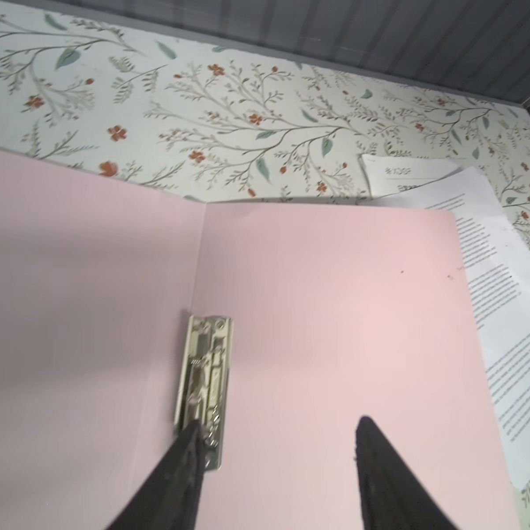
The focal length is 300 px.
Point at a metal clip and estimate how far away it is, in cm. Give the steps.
Location: (203, 383)
Edges: (179, 390), (226, 394)
Apparent span = √((226 − 179)² + (394 − 390)²) = 47 px
Actual span ≈ 3.5 cm
Distance from the camera = focal length × actual span ÷ apparent span = 300 × 3.5 ÷ 47 = 22.3 cm
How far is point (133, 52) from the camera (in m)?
0.32
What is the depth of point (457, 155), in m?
0.45
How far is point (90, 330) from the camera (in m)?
0.21
